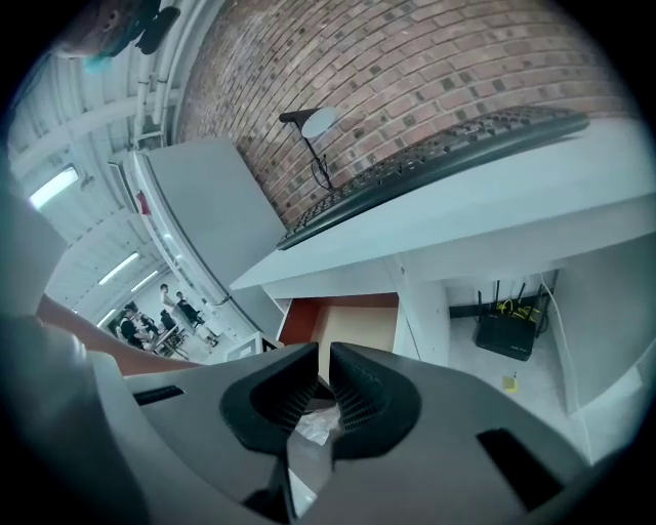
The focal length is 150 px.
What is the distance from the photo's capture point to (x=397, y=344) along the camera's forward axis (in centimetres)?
17.1

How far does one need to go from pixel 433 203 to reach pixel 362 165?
59.9 cm

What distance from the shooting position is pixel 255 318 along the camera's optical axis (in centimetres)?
65.1

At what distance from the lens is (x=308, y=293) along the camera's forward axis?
0.881 ft

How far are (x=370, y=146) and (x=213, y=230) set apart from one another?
733 mm

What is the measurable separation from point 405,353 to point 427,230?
6.75 inches

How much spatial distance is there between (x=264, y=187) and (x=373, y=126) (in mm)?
693

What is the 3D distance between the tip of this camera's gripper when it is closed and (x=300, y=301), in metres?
0.30

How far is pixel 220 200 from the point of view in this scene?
62.2cm

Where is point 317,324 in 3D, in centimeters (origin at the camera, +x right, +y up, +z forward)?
(-2.4, -16.5, 41.8)

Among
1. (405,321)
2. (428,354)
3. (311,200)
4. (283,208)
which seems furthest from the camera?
(283,208)

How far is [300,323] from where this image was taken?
0.39 meters

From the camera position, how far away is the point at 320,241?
167 millimetres

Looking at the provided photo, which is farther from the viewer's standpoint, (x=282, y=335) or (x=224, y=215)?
(x=224, y=215)

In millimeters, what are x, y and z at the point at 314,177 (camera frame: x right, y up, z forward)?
(-55, 422, 683)

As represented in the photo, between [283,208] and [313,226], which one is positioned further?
[283,208]

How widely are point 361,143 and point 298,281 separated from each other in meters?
0.59

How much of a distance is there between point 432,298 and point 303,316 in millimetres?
305

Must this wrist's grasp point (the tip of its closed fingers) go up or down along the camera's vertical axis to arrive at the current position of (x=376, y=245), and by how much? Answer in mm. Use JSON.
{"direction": "up", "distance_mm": 66}

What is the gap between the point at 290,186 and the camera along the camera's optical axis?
2.533ft

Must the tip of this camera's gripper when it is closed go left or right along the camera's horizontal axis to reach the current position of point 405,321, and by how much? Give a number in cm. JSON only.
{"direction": "right", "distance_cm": 10.9}

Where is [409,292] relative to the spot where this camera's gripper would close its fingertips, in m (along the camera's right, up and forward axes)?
(0.098, 0.024, 0.049)

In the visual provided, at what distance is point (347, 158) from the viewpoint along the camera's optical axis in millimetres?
561

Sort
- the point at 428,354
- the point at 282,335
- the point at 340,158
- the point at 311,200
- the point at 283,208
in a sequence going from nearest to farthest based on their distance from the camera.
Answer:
the point at 428,354 → the point at 282,335 → the point at 340,158 → the point at 311,200 → the point at 283,208

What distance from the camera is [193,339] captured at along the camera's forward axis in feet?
6.36

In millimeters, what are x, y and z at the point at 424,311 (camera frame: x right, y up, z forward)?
(136, -62, 187)

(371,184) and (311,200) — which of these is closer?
(371,184)
